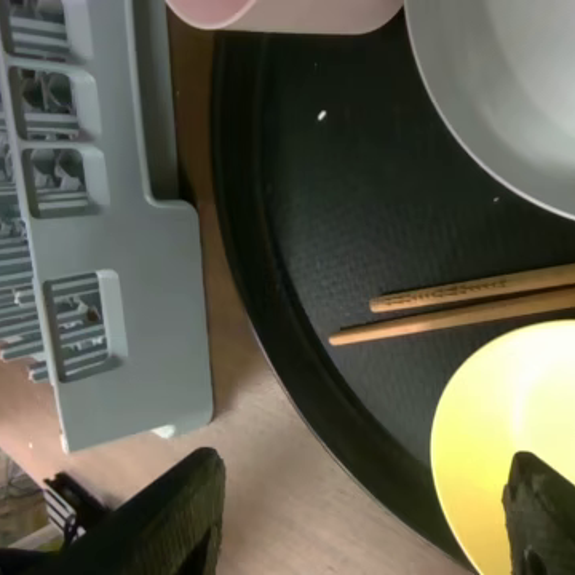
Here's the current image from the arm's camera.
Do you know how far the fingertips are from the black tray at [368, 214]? 0.174 meters.
